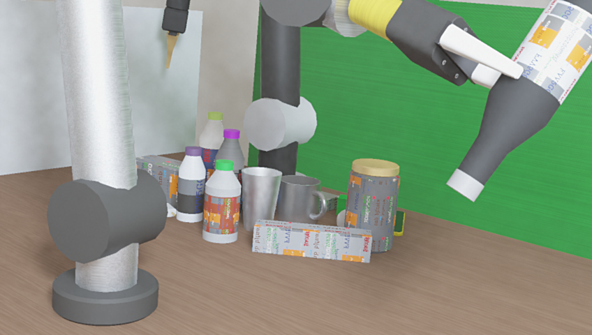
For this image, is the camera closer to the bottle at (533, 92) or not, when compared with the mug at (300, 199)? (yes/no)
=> yes
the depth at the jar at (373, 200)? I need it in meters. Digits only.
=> 1.28
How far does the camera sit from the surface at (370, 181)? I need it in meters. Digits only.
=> 1.27
